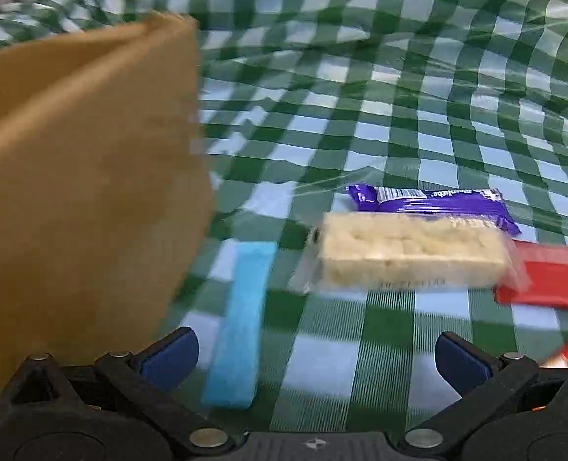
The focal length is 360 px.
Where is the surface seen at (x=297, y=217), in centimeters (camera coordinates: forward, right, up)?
(24.2, 0.9, 0.8)

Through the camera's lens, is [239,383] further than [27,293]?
Yes

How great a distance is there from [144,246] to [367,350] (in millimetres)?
117

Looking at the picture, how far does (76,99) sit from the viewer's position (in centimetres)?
10.1

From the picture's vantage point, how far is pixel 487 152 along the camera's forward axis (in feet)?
0.97

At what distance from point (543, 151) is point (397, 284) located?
0.847 feet

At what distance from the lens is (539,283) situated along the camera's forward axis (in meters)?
0.18

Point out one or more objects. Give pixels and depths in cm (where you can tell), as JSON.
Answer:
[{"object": "purple wrapper", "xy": [433, 203], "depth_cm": 21.5}, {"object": "clear-wrapped rice bar", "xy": [411, 254]}, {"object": "blue bar", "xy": [237, 325], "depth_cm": 18.3}]

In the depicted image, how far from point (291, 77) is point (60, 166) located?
0.33 m

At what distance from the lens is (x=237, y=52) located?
39.9cm

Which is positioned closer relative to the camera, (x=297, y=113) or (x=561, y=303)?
(x=561, y=303)

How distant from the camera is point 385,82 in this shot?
0.37 m

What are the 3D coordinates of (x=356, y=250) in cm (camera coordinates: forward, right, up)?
(18.6, 3.7, -1.0)

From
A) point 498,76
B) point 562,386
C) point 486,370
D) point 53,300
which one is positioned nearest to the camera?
point 562,386

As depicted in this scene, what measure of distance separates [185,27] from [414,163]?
0.666 ft

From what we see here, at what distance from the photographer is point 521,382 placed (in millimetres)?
66

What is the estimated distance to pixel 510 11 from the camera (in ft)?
0.97

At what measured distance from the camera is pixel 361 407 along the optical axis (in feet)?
0.48
